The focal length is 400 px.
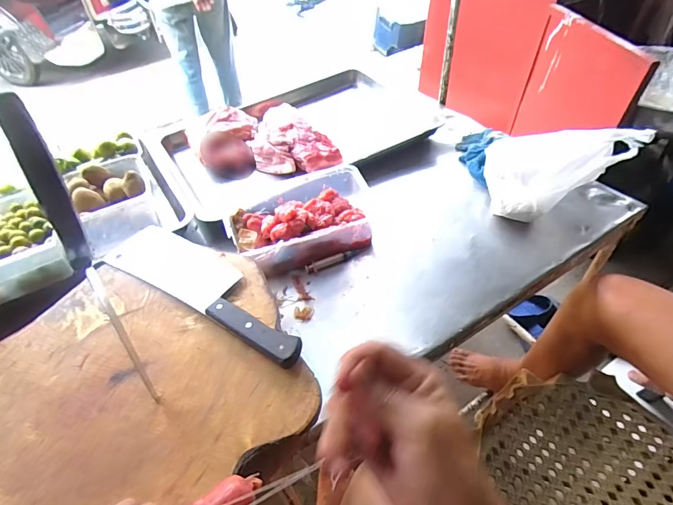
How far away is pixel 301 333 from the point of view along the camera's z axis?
0.613 meters

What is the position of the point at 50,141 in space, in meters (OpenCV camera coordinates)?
(-1.511, -0.590, 2.133)

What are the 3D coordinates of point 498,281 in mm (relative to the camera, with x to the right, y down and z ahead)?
(259, 46, 645)

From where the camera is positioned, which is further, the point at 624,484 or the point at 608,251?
the point at 608,251

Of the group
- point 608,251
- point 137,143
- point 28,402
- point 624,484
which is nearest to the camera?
point 28,402

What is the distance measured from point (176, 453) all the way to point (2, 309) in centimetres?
43.8

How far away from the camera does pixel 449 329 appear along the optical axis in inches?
23.24

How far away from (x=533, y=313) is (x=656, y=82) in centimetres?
88.1

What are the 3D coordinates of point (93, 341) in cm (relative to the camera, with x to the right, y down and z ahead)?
(-31.0, 11.4, 51.4)

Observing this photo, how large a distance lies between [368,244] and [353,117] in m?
0.411

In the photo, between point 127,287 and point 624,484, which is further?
point 624,484

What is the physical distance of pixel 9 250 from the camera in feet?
2.090

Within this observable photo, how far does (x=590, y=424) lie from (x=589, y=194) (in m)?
0.429

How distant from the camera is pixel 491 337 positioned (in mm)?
1373

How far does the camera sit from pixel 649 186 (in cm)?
134.5

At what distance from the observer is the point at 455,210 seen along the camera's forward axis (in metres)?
0.810

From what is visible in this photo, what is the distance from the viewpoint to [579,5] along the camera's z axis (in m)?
1.375

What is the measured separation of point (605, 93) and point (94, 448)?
1373mm

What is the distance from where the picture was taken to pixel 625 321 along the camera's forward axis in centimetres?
64.6

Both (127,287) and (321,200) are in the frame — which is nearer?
(127,287)

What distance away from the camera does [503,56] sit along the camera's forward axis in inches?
63.66

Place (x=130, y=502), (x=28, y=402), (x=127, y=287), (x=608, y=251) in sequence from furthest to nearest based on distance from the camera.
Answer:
(x=608, y=251), (x=127, y=287), (x=28, y=402), (x=130, y=502)

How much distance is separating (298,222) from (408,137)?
37.6 cm
